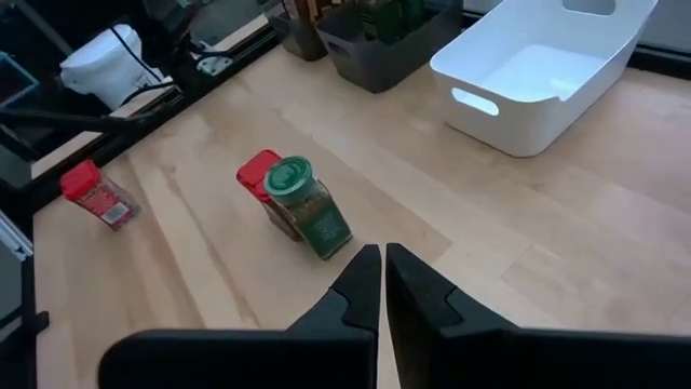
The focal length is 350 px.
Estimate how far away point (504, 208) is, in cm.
33.8
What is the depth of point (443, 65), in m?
0.39
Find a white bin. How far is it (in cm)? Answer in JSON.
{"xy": [536, 61], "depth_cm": 44.6}
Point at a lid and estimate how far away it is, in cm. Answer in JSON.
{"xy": [80, 178], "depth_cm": 45.7}
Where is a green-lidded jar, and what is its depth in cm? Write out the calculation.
Position in the image: (296, 189)
Edges: (292, 218), (327, 190)
Span in pixels = √((327 - 292)² + (218 - 190)²) = 45 px
Actual span ≈ 4.0 cm
Depth = focal length × actual span / span in pixels = 350 × 4.0 / 45 = 31.1 cm
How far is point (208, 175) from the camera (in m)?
0.52
